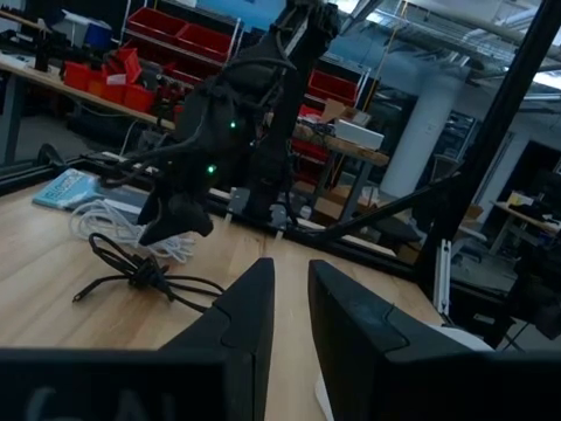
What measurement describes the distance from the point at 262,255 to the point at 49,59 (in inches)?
116.22

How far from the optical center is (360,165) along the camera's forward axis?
8.088 feet

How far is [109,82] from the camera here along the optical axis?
2.347 meters

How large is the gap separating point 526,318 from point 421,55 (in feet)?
16.901

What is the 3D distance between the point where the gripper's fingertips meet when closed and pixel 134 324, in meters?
0.322

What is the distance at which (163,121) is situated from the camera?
2411 mm

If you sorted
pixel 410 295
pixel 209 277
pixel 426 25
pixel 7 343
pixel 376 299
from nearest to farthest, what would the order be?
pixel 376 299 → pixel 7 343 → pixel 209 277 → pixel 410 295 → pixel 426 25

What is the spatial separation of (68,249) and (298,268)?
1.201 feet

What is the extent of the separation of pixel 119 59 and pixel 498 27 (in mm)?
4127

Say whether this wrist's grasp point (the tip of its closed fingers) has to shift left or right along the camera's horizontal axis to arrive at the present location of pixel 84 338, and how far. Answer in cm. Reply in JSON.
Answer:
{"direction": "left", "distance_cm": 18.3}

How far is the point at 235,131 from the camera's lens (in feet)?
1.410

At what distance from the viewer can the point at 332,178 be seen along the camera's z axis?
3457 mm

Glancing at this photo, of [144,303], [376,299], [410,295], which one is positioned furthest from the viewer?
[410,295]

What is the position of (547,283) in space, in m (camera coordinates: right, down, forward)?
(0.554, 0.152, 0.805)

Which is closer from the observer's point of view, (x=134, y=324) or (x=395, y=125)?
(x=134, y=324)

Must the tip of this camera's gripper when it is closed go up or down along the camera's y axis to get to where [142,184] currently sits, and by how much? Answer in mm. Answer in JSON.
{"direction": "up", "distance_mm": 75}

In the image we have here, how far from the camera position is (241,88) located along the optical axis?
44.5 centimetres

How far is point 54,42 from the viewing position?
2757 millimetres

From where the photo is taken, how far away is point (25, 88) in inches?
111.19

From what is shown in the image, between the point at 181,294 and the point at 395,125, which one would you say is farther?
the point at 395,125

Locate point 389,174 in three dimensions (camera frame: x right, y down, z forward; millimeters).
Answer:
(1523, -499, 5389)

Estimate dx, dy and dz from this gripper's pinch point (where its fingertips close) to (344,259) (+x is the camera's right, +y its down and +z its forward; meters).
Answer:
(0.128, 0.082, 0.693)

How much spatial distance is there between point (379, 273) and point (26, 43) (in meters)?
3.387

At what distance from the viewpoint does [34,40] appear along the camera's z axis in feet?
9.373

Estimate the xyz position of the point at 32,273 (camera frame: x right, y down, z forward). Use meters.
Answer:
(-0.270, 0.068, 0.395)

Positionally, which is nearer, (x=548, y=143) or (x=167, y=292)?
(x=167, y=292)

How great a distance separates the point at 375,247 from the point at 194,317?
1.941 ft
